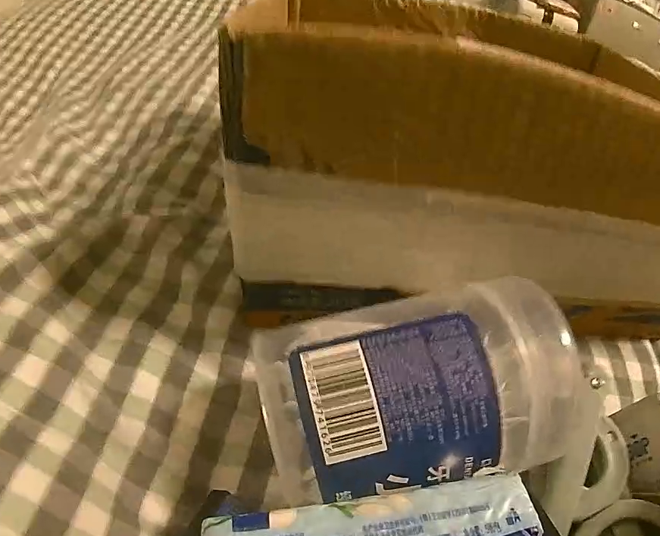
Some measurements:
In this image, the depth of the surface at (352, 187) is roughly 5.5 inches.
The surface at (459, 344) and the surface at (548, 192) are 2.5 inches apart.
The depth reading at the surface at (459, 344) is 4.5 inches.
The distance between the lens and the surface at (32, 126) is 12.2 inches.
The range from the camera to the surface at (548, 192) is 5.5 inches.
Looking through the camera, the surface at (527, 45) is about 10.7 inches away.
